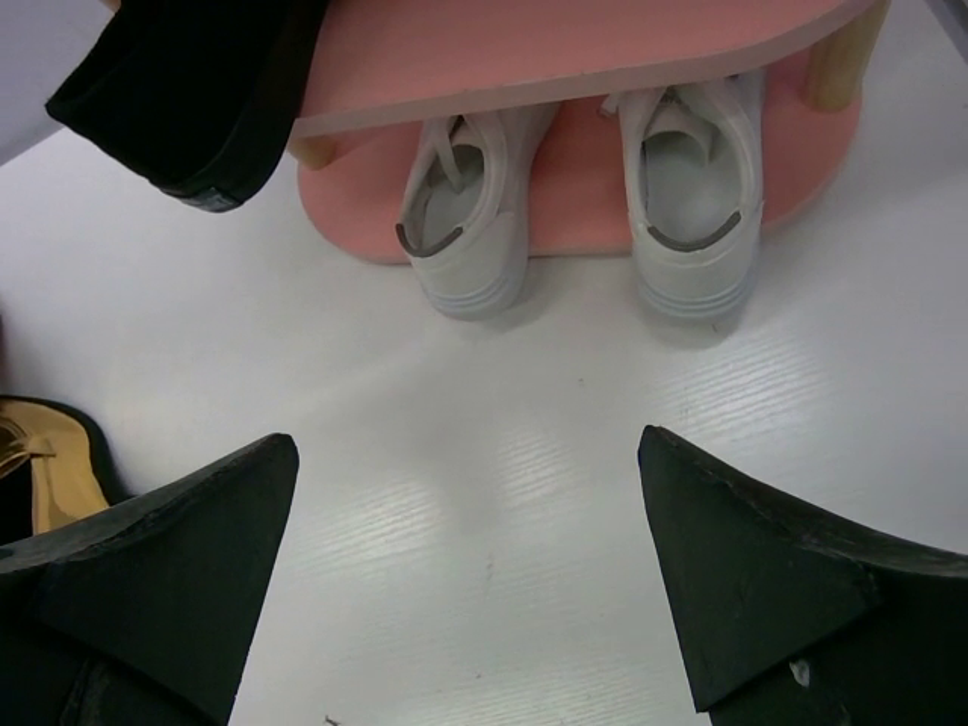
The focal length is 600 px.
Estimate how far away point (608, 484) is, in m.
0.375
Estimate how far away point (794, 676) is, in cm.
7.6
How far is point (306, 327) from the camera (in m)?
0.475
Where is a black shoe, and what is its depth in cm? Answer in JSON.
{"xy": [186, 91], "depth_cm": 22.8}
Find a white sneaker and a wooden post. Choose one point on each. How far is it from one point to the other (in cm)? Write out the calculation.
White sneaker: at (462, 230), depth: about 32.4 cm
Wooden post: at (838, 59), depth: about 31.2 cm
Gap in the image plane: about 21.8 cm
Depth gap = 32.4 - 31.2 = 1.2 cm
Distance = sqrt(gap in the image plane^2 + depth gap^2) = sqrt(21.8^2 + 1.2^2) = 21.8 cm
